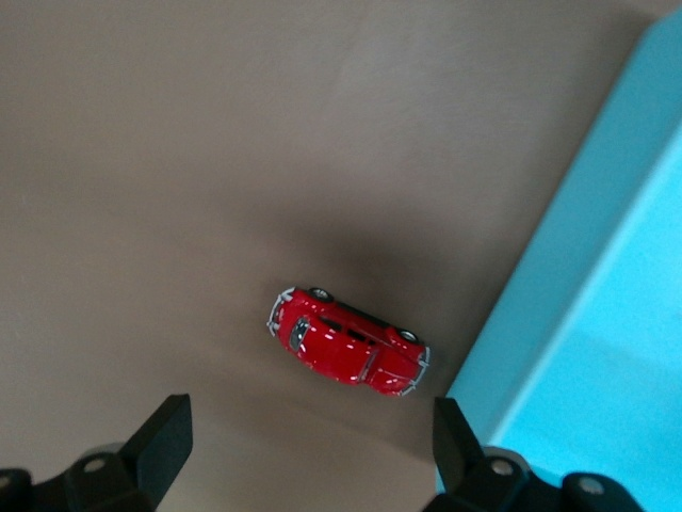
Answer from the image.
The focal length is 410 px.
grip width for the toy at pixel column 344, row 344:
5.0 cm
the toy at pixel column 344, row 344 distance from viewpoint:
26.5 cm
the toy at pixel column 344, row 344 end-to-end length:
11.2 cm
